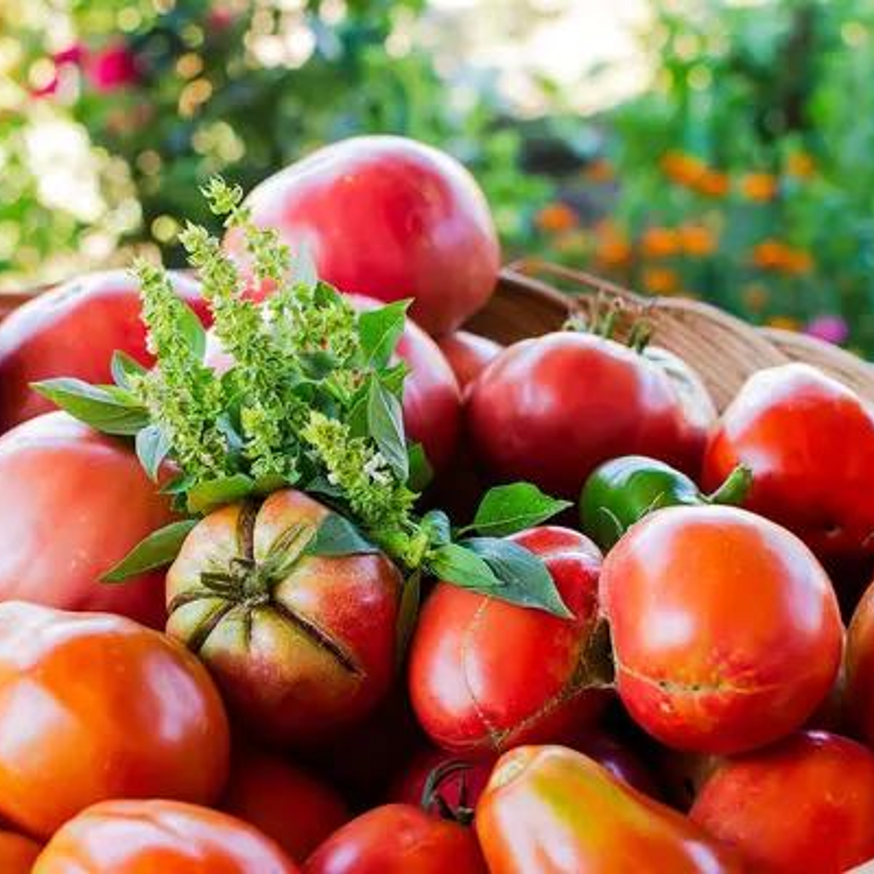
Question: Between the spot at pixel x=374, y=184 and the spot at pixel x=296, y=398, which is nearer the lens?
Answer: The spot at pixel x=296, y=398.

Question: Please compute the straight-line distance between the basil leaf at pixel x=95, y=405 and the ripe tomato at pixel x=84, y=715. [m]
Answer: 0.115m.

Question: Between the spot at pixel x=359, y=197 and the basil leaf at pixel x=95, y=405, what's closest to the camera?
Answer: The basil leaf at pixel x=95, y=405.

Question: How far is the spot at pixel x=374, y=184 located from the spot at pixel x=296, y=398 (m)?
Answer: 0.199m.

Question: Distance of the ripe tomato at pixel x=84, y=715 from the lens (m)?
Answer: 0.565m.

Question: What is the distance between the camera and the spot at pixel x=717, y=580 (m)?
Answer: 0.550m.

